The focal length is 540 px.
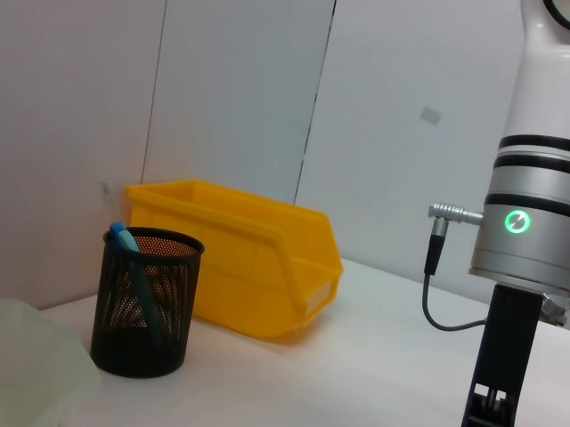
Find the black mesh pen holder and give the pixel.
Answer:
(143, 303)

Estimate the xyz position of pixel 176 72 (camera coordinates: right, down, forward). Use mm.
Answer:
(-115, -161, 611)

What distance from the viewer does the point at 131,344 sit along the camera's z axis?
43.2cm

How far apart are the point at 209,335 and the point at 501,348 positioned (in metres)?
0.315

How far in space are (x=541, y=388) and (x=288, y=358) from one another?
0.271 meters

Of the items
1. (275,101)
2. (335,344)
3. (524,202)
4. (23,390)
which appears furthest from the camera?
(275,101)

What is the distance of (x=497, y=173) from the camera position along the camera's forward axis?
29.1cm

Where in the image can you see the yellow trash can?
(241,258)

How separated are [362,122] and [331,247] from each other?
34.8cm

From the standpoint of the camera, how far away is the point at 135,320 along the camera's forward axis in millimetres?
430

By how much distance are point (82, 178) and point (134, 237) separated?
9.6 cm

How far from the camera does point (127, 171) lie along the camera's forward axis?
0.583m

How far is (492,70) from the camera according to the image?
81.6cm

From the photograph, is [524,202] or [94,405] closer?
[524,202]

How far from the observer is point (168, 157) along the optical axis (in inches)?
25.12

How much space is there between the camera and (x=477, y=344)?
0.656 m

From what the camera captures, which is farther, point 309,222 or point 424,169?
point 424,169

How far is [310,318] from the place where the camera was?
55.5 cm

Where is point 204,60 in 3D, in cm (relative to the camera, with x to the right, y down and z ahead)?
(-8.9, -18.5, 65.0)
